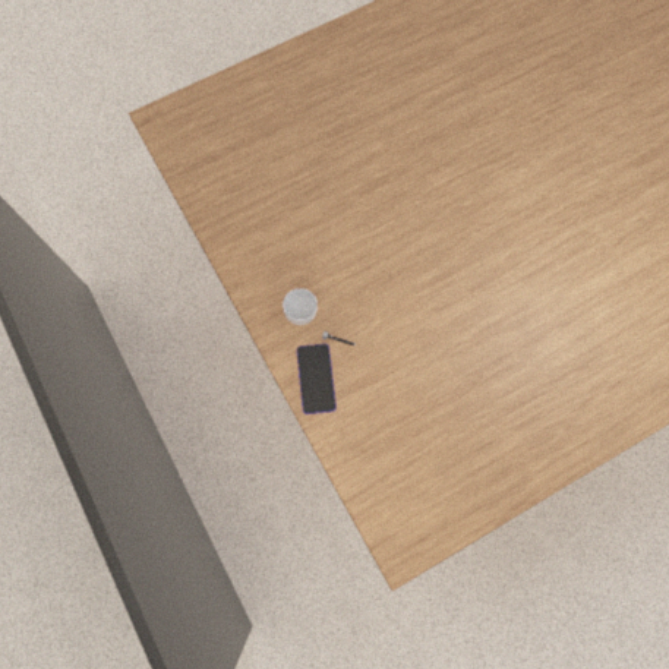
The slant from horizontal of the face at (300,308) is 0 degrees.
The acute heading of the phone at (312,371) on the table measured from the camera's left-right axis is 83 degrees.
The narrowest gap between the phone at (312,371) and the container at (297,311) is 4.5 centimeters.
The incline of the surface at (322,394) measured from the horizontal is 0 degrees.
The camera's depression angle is 73 degrees.
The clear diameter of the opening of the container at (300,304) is 6.6 centimeters.
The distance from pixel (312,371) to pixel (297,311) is 13.2 centimeters.
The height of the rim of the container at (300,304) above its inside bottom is 2.6 centimeters.
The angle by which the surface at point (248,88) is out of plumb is 90 degrees.
